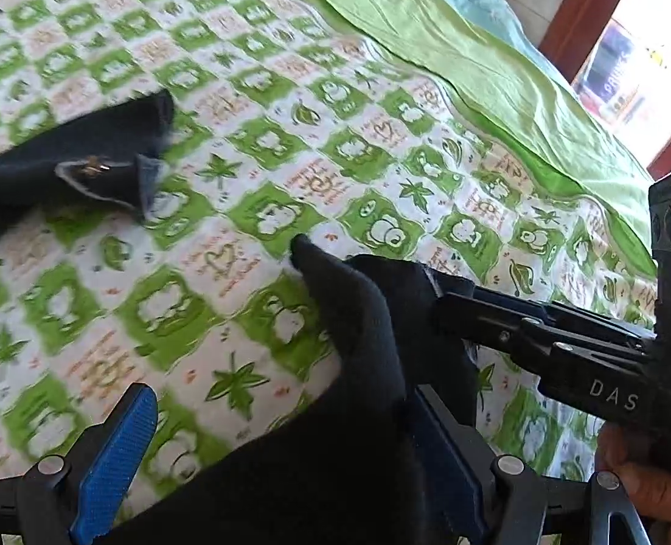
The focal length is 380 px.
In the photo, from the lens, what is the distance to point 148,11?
25.7cm

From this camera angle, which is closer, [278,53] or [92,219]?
[92,219]

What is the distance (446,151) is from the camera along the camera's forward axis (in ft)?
0.910

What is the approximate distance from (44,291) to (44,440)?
0.081 metres

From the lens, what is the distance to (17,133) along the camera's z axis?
0.609 ft

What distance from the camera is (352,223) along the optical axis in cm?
21.5

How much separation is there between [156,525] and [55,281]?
13.7 cm

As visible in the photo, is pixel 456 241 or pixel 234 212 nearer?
pixel 234 212

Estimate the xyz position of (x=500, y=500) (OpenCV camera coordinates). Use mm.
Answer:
(39, 49, 67)

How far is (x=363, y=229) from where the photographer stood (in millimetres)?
215

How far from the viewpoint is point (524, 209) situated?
0.266 meters

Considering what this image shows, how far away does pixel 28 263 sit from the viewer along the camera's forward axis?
161 millimetres

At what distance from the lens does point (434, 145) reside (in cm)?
27.6

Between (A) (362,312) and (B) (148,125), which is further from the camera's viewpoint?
(B) (148,125)

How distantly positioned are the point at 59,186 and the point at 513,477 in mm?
219

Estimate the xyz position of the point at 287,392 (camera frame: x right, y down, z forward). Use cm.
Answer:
(-2.1, 5.3, 16.1)

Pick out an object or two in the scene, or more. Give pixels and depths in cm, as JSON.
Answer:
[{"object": "metal button", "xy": [94, 169], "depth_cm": 15.7}, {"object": "green-and-white checked bedsheet", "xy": [350, 122], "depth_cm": 26.2}]

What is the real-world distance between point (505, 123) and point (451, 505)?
0.361 metres
